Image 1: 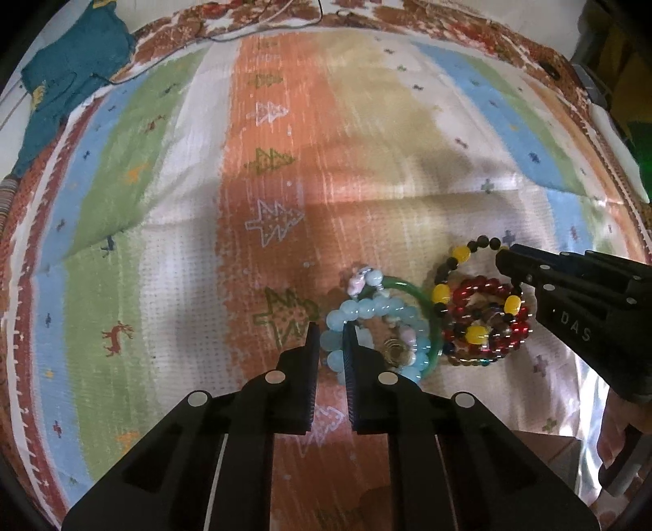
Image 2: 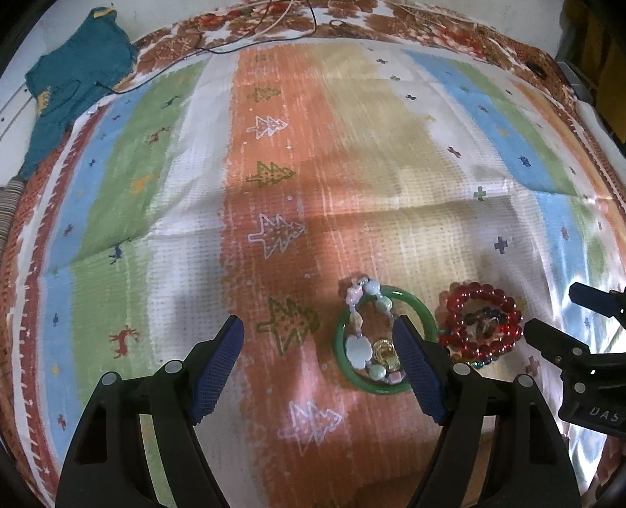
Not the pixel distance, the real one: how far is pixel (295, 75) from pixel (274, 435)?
Around 38.9 centimetres.
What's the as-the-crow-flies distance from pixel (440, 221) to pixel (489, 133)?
They're about 19.9 centimetres apart.
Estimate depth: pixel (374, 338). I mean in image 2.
15.1 centimetres or so.
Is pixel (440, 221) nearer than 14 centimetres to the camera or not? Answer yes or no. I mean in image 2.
no
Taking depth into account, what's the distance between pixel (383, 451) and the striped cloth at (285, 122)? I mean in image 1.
I'd say 27.5 centimetres.
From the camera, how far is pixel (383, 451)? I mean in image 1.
Roughly 12.6 centimetres from the viewpoint.
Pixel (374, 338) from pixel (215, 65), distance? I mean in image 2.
It's about 45.3 centimetres.
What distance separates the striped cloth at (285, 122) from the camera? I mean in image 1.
Depth: 20.4 centimetres.
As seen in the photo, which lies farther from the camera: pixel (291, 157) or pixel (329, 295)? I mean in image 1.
pixel (291, 157)
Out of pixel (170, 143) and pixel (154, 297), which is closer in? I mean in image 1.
Pixel (154, 297), by the look of it.
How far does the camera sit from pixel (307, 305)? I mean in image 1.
About 15.2 centimetres.
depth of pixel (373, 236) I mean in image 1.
It's 17.1 centimetres away.
